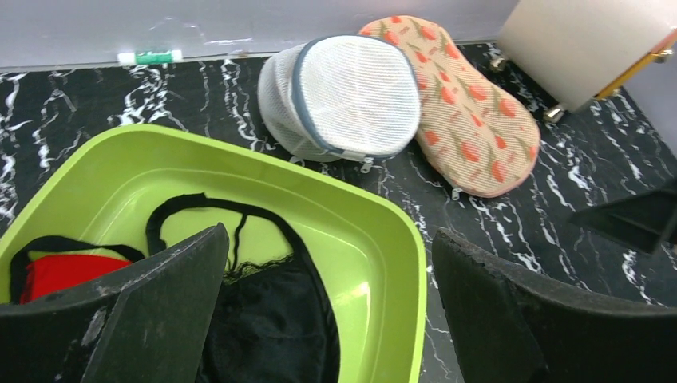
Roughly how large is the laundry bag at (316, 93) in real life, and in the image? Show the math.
Physical span: about 19.8 cm
Edge pixels: (259, 81), (419, 115)
Apparent span = sqrt((419 - 259)^2 + (115 - 81)^2) = 164 px
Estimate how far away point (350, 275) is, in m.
0.40
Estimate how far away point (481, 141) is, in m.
0.46
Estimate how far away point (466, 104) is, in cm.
48.6
